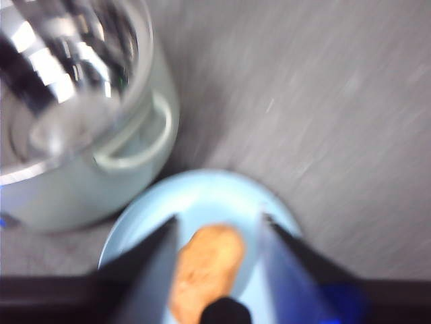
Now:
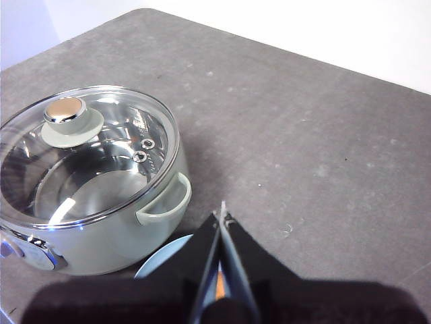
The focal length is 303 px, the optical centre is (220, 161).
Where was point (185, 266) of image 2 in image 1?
on the gripper
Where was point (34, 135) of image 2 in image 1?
out of view
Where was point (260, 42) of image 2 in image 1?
out of view
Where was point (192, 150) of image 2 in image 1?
[182, 61]
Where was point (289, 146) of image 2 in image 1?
[311, 50]
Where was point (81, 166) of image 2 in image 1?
[34, 87]
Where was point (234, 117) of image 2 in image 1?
[236, 10]
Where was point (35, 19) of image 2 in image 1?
out of view
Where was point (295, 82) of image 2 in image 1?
out of view
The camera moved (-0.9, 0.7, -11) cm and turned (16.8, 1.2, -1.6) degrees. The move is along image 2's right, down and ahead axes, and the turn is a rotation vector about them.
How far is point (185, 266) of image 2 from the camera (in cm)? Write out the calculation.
In image 1: it moves with the camera, so can't triangulate
Depth by eye ~ 8.4 cm
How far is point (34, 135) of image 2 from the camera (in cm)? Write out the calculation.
In image 1: out of view, so can't triangulate
Depth by eye ~ 41.1 cm
